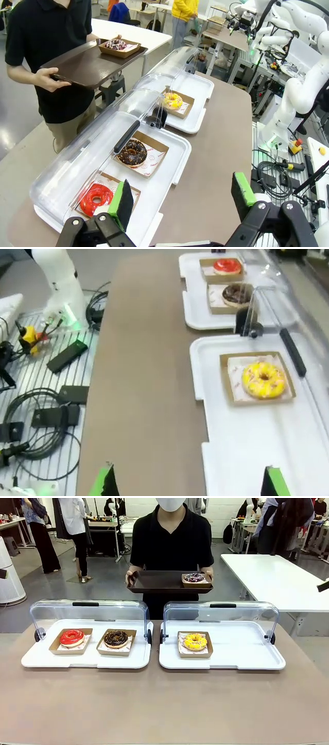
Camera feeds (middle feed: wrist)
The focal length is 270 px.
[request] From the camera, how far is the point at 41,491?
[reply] 23.4 in.
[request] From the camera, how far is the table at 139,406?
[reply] 22.3 in.
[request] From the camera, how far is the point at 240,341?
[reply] 24.7 in.
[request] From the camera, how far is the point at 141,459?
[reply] 19.1 in.
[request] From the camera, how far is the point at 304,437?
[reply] 18.3 in.
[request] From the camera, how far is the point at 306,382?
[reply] 13.1 in.
